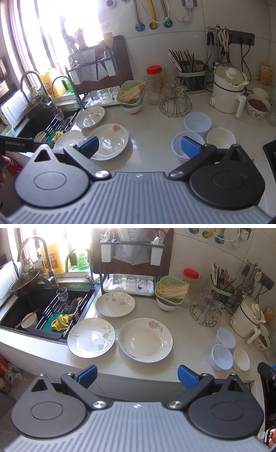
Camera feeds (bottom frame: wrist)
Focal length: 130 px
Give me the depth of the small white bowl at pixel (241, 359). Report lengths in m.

0.473 metres

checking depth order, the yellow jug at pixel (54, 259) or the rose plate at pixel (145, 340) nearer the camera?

The rose plate

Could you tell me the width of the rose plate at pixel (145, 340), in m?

0.201 metres

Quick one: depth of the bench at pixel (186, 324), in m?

0.584 metres

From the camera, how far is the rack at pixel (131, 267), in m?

0.600 metres

